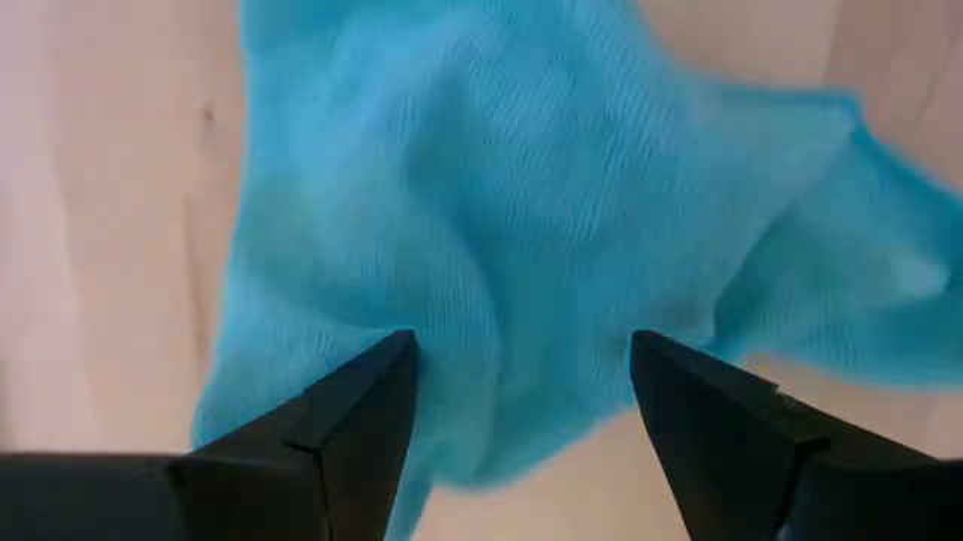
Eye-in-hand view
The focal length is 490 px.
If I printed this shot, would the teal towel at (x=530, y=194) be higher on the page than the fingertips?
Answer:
yes
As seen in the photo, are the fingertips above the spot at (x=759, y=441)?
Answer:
yes
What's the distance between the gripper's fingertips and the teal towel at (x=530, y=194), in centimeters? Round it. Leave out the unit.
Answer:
4
